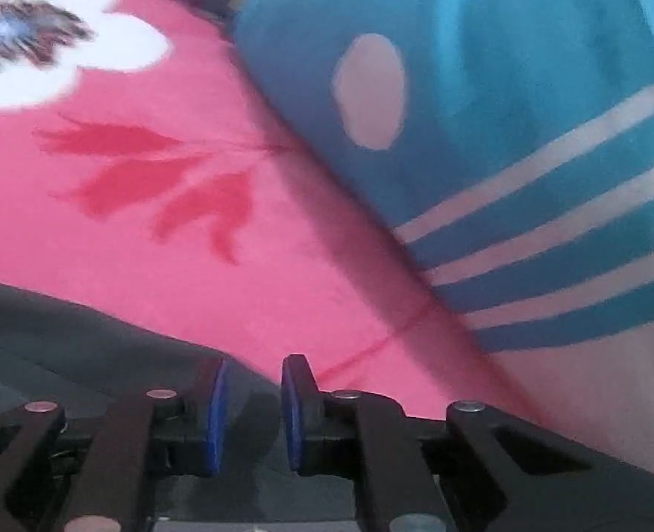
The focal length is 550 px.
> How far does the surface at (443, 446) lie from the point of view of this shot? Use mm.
89 mm.
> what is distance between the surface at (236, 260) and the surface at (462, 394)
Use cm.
12.5 cm.
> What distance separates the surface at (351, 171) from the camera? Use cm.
28.6 cm.
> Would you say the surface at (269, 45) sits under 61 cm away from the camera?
Yes.
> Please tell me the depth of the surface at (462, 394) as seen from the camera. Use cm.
25.2 cm.
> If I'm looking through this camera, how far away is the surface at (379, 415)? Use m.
0.093 m.
